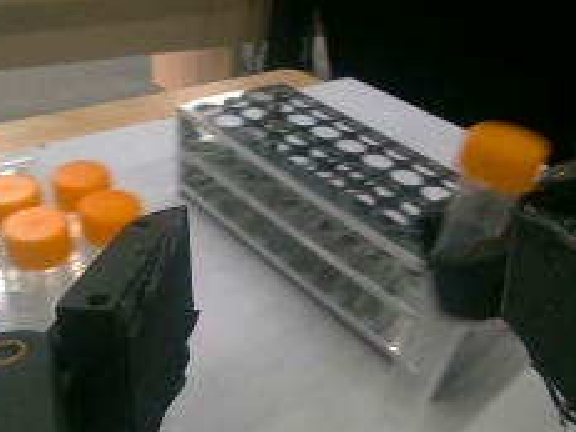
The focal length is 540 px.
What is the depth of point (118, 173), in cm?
43.0
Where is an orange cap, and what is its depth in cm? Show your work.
Location: (504, 153)
Endpoints: (467, 139), (538, 170)
Size in the image = √((538 − 467)² + (170 − 139)²) = 77 px
Physical size ≈ 1.9 cm
Distance = focal length × physical size / size in the image = 540 × 1.9 / 77 = 13.3 cm
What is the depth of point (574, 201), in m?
0.17
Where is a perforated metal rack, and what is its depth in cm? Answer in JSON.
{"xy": [302, 181], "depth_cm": 30.9}
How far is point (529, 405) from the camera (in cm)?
29.1
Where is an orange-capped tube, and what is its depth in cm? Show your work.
Location: (108, 206)
Endpoints: (83, 232), (125, 193)
Size in the image = √((125 − 83)² + (232 − 193)²) = 57 px
Physical size ≈ 1.9 cm
Distance = focal length × physical size / size in the image = 540 × 1.9 / 57 = 18.0 cm
